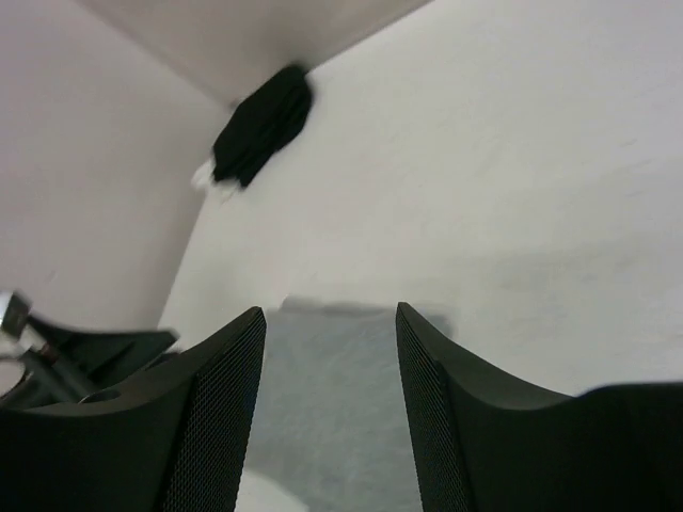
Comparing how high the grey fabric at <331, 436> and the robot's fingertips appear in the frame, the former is lower.
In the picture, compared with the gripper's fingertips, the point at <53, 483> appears lower.
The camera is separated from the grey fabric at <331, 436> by 0.37 metres.
